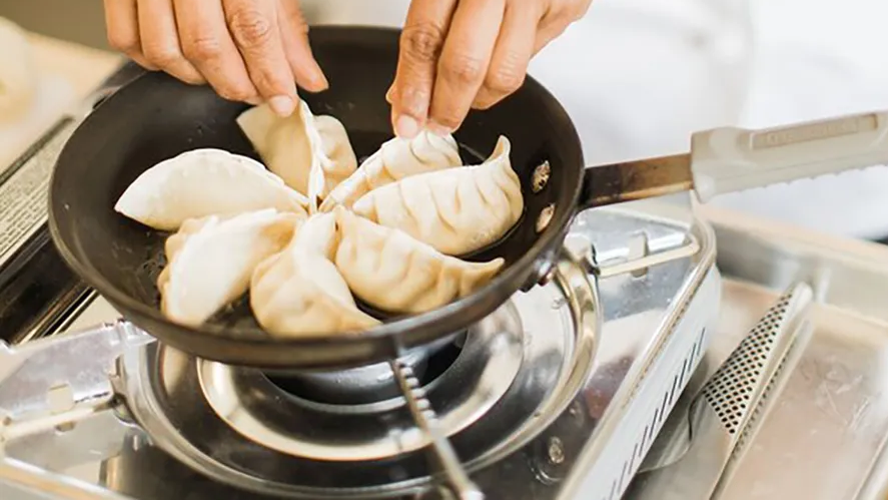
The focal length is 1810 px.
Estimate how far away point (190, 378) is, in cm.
82.9
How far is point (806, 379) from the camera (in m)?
0.887
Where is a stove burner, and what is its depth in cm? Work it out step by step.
Location: (371, 416)
Edge pixels: (218, 416), (516, 374)
Span in the image = √((516 − 218)² + (416 − 374)²) = 301 px
True span ≈ 13.5 cm
Depth = focal length × true span / span in the image = 1810 × 13.5 / 301 = 81.2 cm
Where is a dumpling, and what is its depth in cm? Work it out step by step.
Location: (205, 189)
Edge pixels: (119, 197), (301, 195)
Span in the image = √((301 − 119)² + (197 − 195)²) = 182 px
True span ≈ 8.7 cm
Depth = focal length × true span / span in the image = 1810 × 8.7 / 182 = 86.5 cm
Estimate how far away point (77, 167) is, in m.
0.847
